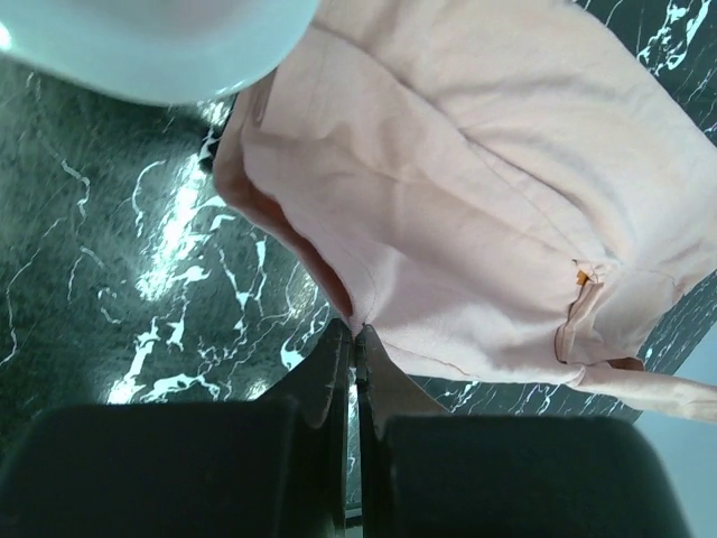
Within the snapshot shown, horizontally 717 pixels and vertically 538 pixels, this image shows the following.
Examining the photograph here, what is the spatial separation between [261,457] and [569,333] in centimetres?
47.9

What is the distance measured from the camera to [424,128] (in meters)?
0.241

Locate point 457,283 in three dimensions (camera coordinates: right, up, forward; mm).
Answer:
(74, -8, 334)

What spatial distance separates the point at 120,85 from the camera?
9.2 centimetres

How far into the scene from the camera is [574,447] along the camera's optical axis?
0.105ft

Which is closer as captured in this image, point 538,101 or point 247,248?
point 247,248

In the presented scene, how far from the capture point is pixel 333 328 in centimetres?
13.2

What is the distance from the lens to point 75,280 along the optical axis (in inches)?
8.32

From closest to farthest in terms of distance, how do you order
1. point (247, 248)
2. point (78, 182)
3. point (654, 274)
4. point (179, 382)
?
1. point (78, 182)
2. point (247, 248)
3. point (179, 382)
4. point (654, 274)

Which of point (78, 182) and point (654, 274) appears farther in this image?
point (654, 274)

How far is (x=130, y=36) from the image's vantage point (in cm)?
9.1

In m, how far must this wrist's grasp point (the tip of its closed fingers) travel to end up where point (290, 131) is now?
0.114

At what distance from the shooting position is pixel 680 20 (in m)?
0.325

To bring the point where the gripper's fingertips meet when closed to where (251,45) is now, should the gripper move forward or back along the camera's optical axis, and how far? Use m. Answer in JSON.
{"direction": "back", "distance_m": 0.049}

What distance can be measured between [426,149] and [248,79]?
162 mm

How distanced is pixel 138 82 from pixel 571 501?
105 mm

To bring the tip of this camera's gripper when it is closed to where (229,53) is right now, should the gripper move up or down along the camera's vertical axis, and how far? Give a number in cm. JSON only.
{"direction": "up", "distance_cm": 6.9}

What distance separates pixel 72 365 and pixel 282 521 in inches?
9.82

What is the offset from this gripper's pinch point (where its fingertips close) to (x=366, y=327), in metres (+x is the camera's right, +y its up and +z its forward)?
(0.004, 0.002, -0.014)

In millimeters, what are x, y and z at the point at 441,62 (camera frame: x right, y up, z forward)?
(45, 116, 238)

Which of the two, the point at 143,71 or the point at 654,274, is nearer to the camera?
the point at 143,71

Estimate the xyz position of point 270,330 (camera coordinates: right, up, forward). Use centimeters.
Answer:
(-5.9, -3.7, 28.6)

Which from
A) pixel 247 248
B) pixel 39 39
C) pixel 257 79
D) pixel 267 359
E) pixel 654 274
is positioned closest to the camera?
pixel 39 39

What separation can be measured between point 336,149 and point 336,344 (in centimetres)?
14.6

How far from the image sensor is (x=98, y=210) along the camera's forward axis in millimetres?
201

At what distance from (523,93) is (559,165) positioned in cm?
7.6

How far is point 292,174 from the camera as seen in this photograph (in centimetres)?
23.1
